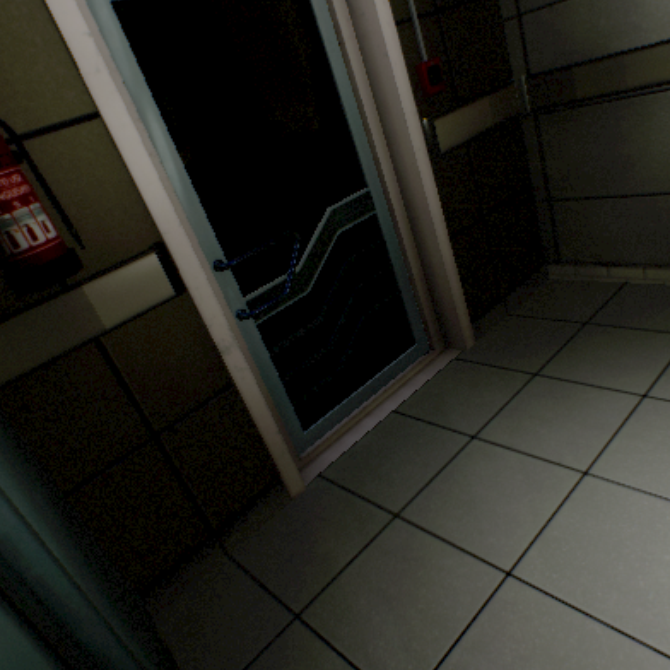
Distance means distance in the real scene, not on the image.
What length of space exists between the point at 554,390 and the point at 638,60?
154 cm

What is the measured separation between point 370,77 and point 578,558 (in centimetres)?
212

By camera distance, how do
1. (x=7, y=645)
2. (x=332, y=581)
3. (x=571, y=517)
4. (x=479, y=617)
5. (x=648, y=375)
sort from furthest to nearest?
(x=648, y=375), (x=332, y=581), (x=571, y=517), (x=479, y=617), (x=7, y=645)

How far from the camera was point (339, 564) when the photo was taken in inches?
76.3

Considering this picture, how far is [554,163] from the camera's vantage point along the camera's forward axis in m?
3.01

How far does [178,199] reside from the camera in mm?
2066

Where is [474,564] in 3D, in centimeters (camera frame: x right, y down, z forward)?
(46, 75, 173)

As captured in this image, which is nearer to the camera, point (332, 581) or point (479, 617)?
point (479, 617)

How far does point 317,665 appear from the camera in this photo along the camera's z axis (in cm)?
162

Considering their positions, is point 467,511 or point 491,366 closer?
point 467,511

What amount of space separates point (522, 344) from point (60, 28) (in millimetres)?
2317

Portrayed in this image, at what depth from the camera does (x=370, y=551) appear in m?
1.94

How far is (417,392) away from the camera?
9.04 feet

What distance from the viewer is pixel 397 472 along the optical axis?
2.27m

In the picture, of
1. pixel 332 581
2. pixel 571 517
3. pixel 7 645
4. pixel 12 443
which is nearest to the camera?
pixel 7 645

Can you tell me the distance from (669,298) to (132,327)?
2.55 metres

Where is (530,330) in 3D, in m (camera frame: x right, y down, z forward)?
(1.07, -0.02, 2.91)

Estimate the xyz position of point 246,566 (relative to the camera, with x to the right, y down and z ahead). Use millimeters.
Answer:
(-327, 885, 2093)

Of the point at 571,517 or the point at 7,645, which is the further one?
the point at 571,517

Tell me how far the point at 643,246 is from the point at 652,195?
29cm

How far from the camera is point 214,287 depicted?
7.09 ft

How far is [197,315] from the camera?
2.01m

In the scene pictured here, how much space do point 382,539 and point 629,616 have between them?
2.75 ft
